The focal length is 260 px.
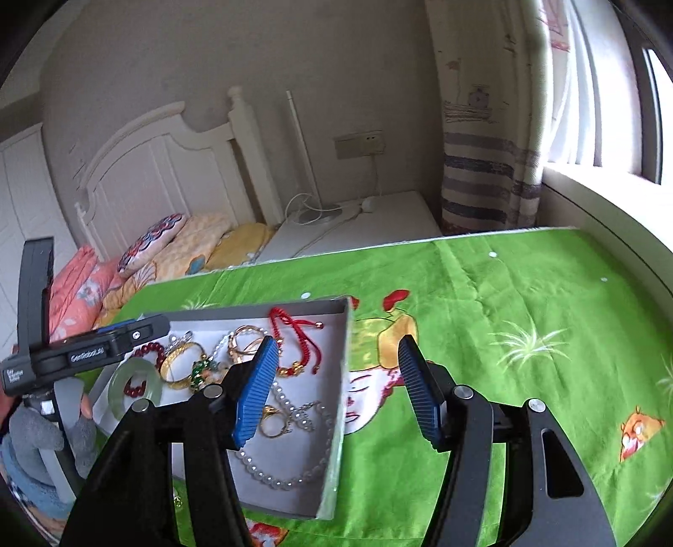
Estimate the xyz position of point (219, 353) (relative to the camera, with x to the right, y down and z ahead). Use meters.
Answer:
(-0.119, 0.075, 0.232)

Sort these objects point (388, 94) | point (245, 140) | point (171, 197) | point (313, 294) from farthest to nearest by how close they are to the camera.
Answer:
point (171, 197)
point (245, 140)
point (388, 94)
point (313, 294)

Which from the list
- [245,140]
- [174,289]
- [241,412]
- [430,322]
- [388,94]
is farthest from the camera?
[245,140]

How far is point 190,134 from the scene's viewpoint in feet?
2.635

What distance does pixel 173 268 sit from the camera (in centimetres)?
72.2

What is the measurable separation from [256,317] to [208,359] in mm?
64

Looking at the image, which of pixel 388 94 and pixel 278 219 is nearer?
pixel 388 94

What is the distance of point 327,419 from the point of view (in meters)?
0.154

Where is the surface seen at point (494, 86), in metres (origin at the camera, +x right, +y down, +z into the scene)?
(0.355, -0.439, 0.384)

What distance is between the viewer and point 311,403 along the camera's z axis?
169mm

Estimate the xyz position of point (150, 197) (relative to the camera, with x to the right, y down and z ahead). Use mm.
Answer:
(-924, -399, 976)

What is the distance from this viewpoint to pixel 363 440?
142 millimetres

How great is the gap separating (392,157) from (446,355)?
843 mm

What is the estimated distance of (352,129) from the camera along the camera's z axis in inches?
31.74

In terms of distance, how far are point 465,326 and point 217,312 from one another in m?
0.242

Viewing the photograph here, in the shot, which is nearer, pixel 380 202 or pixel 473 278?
pixel 473 278

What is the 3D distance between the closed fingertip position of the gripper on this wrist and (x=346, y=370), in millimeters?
36

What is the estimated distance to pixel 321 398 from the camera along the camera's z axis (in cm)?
17.2

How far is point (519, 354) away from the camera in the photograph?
157 millimetres

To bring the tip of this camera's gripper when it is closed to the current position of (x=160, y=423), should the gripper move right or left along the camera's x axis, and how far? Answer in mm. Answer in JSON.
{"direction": "left", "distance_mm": 58}

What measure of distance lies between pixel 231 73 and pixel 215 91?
0.095 m

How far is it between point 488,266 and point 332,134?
0.786m

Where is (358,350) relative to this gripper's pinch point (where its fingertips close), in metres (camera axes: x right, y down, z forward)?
(0.015, 0.022, 0.077)

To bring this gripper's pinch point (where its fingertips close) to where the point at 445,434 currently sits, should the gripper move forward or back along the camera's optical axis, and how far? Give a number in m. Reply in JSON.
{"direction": "back", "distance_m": 0.068}

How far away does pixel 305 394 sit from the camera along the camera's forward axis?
7.04 inches

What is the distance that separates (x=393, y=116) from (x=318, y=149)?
0.301 metres

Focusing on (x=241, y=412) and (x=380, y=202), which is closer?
(x=241, y=412)
